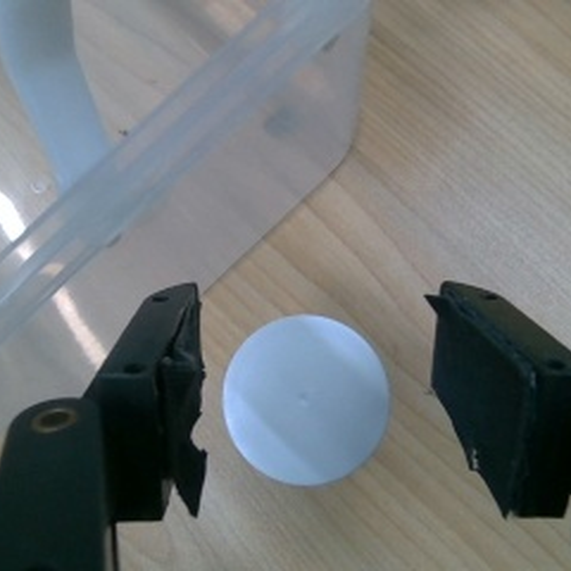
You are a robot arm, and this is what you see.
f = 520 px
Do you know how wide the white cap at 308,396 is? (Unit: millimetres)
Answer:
40
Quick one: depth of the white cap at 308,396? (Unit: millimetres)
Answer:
122
